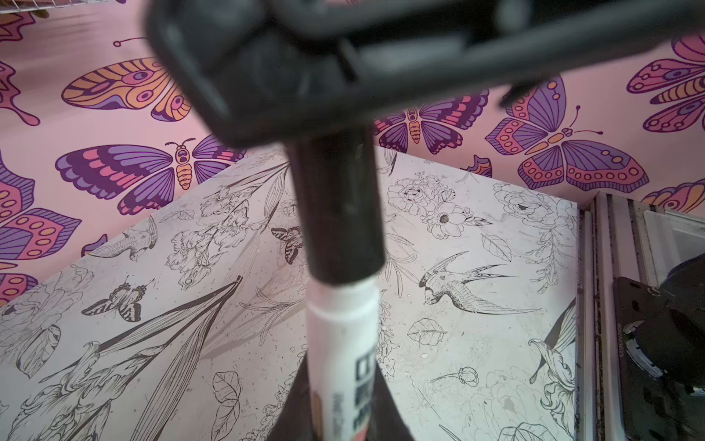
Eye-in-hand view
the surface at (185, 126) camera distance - 52.8 centimetres
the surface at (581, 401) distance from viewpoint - 26.4 centimetres
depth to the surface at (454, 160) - 61.0 centimetres
